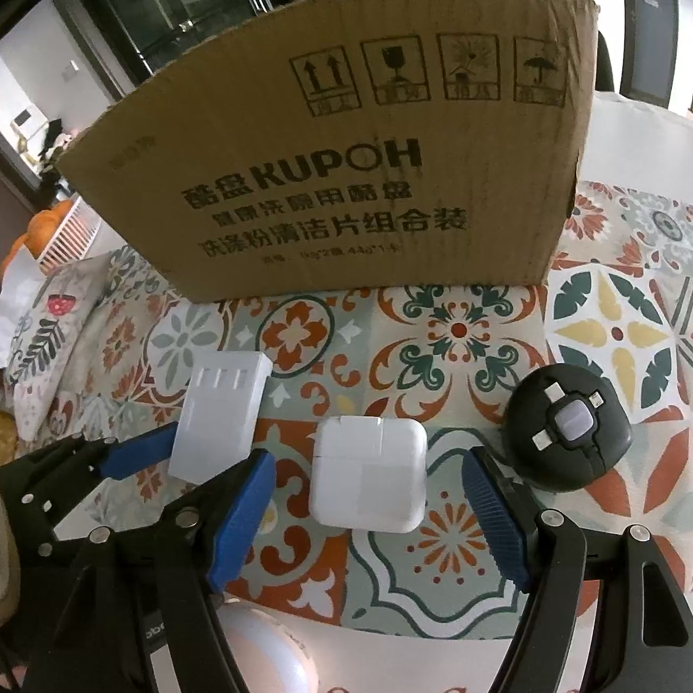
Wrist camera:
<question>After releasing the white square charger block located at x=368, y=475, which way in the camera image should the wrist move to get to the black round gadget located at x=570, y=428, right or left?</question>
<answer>right</answer>
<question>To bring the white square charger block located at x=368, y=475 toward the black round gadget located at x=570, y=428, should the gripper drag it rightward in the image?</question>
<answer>yes</answer>
